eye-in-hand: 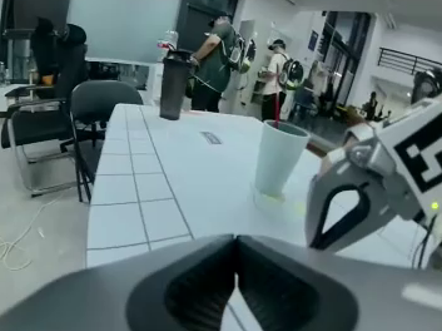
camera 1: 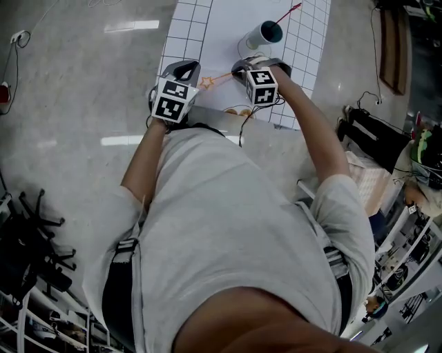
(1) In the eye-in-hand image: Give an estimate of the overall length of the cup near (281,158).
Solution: Around 0.145 m
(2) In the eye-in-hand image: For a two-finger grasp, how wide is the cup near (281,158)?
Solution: Around 0.068 m
